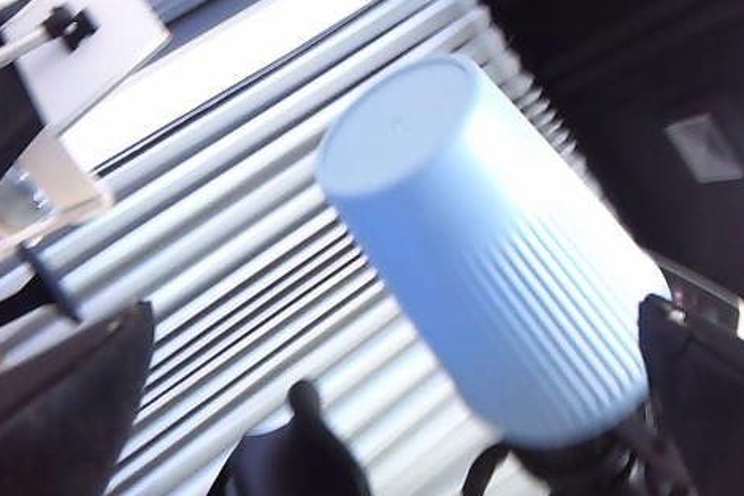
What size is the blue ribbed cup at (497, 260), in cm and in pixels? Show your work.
Physical span ≈ 15.0 cm
Edge pixels: (357, 99), (629, 411)
Span in pixels = √((629 − 357)² + (411 − 99)²) = 414 px
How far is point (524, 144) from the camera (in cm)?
25.0
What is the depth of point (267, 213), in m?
3.06
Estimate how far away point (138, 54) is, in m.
1.08
